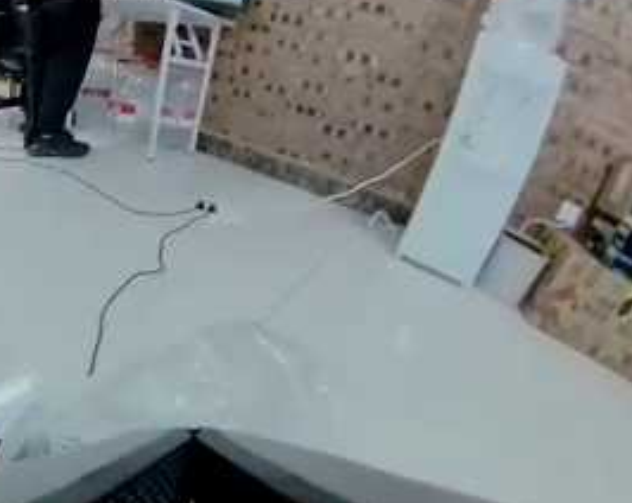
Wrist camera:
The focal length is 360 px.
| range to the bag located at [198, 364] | 24.3 inches |
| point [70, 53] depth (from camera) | 45.9 inches |
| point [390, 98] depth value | 64.8 inches |
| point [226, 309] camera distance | 31.1 inches |
